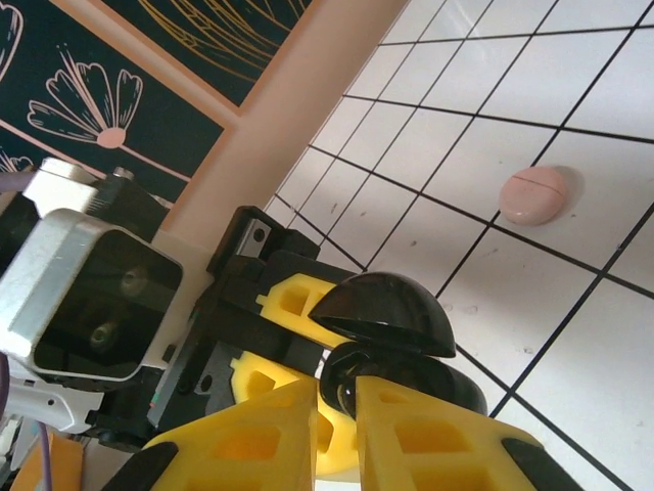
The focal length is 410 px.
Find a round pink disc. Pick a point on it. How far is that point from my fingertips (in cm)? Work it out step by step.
Where the fingertips would meet: at (335, 398), depth ≈ 9.3 cm
Round pink disc: at (533, 194), depth ≈ 30.8 cm
Ahead = object depth - fingertip depth = 30.8 - 9.3 = 21.5 cm
Right of the fingertips ≈ 15.7 cm
Down from the fingertips ≈ -7.6 cm
Straight-line distance = sqrt(ahead^2 + right^2 + down^2) = sqrt(21.5^2 + 15.7^2 + (-7.6)^2) = 27.7 cm
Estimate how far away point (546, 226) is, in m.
0.310
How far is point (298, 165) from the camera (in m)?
0.674
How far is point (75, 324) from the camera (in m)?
0.104
